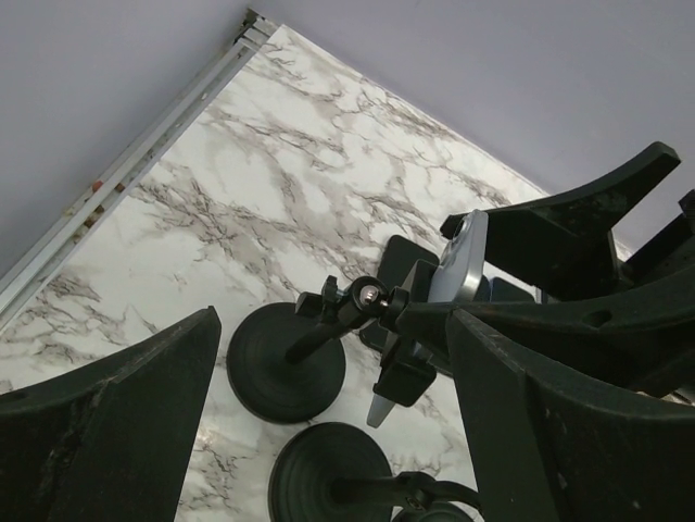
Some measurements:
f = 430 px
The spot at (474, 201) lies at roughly 24.4 in from the camera.
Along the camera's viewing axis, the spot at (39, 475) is 2.5 in out.
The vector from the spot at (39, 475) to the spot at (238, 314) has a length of 13.6 in.
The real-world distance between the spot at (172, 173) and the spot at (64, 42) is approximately 6.2 in.
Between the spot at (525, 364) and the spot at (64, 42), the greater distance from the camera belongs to the spot at (64, 42).
